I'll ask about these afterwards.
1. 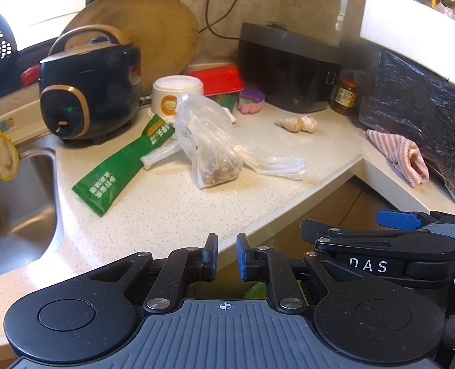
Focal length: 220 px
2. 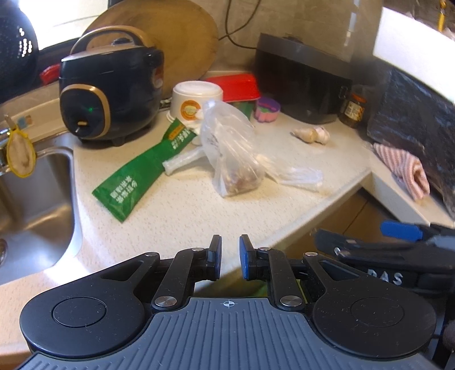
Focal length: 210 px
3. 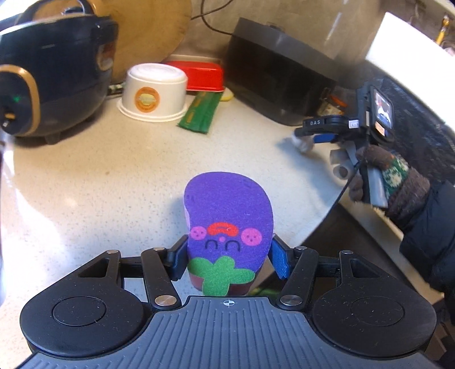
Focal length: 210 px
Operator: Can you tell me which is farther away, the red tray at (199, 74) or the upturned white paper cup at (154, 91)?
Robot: red tray
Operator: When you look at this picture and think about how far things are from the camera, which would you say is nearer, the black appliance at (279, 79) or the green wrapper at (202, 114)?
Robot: green wrapper
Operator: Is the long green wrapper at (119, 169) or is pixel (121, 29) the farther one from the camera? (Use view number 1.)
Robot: pixel (121, 29)
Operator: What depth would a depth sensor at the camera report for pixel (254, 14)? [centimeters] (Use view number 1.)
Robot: 72.6
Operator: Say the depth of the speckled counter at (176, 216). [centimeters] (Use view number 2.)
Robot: 28.5
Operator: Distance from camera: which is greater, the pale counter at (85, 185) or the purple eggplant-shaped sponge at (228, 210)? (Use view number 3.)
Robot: pale counter
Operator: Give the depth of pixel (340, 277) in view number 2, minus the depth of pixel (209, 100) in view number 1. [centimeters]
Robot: -27.7
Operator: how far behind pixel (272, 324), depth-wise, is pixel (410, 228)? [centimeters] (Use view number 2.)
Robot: 12.1
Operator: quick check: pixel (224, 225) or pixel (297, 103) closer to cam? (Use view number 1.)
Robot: pixel (224, 225)
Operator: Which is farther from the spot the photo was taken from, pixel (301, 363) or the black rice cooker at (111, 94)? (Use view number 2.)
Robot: black rice cooker at (111, 94)
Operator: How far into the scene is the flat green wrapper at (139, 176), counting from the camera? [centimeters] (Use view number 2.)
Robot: 29.9
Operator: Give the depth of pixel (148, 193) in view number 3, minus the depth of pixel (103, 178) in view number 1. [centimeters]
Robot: -4.0
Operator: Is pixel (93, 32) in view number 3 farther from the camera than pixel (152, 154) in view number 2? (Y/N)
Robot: N
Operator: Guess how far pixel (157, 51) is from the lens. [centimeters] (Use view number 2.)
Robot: 32.4
